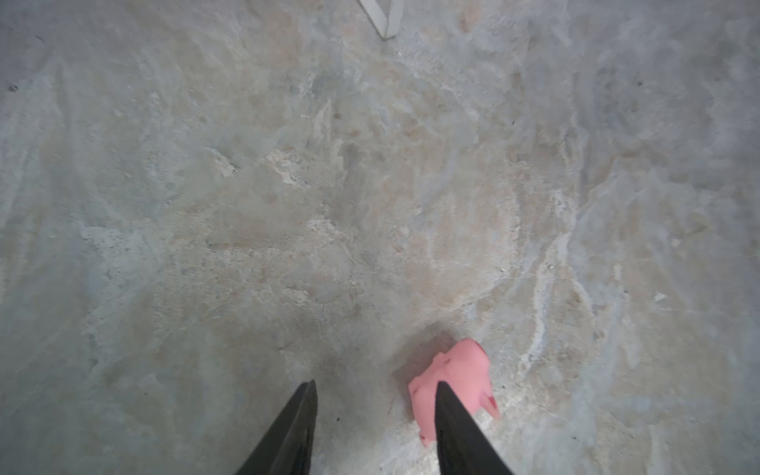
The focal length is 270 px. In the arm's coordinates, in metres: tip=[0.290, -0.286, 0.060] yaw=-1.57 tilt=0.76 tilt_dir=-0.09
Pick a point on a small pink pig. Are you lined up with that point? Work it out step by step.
Small pink pig: pixel (460, 367)
Going straight down, the gripper lands at: (366, 368)
Error right in the image ≈ 0.043 m
Error up in the image ≈ 0.003 m
Image right, in the arm's axes = (cos(yaw), sin(yaw)) = (cos(-1.57), sin(-1.57)) = (0.001, -1.000)
Image up, in the arm's axes = (-sin(yaw), cos(yaw)) = (1.000, 0.001)
Move = error right × image right + error up × image up = 0.043 × (0.001, -1.000) + 0.003 × (1.000, 0.001) = (0.003, -0.043) m
Target = tip + move = (0.290, -0.286) + (0.003, -0.043) = (0.293, -0.329) m
Distance to move = √(0.003² + (-0.043)²) = 0.043 m
Lined up (within 0.02 m)? 0.043 ≥ 0.02, so no
